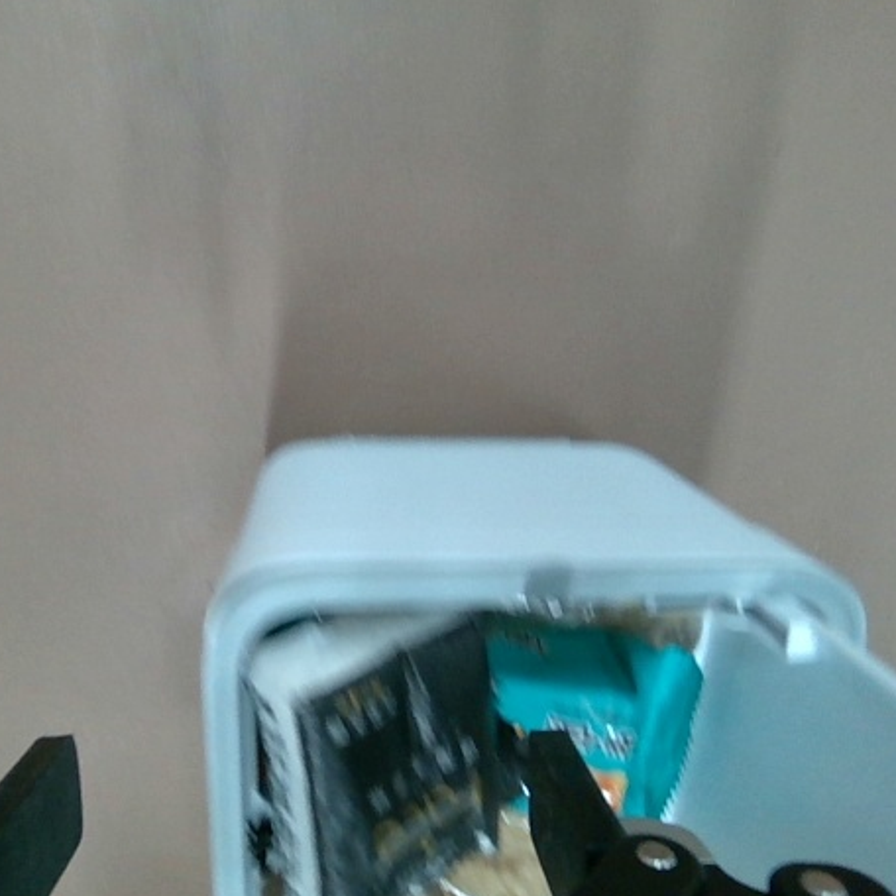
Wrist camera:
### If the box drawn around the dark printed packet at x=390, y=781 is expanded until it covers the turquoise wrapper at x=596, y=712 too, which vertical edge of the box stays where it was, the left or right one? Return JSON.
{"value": "left"}

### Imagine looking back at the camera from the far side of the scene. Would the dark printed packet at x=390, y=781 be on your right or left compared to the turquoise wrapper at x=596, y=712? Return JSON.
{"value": "right"}

